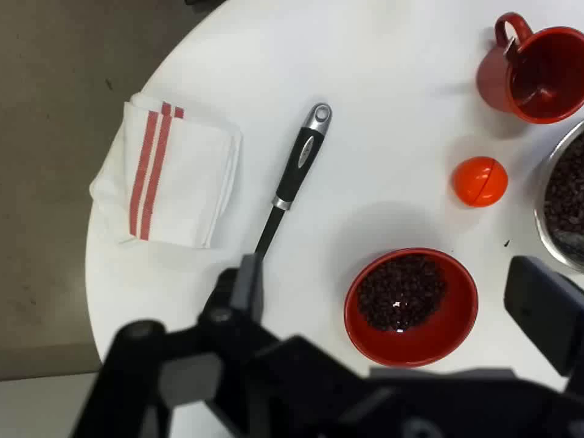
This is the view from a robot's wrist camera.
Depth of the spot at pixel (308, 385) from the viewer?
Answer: Its depth is about 8.6 cm.
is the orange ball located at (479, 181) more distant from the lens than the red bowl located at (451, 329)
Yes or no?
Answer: no
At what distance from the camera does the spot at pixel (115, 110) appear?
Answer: The spot at pixel (115, 110) sits about 133.4 cm away.
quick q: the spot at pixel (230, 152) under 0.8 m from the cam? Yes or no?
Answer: yes
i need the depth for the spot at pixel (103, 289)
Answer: The camera is 58.1 cm from the spot at pixel (103, 289).
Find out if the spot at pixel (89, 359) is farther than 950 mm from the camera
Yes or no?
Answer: yes
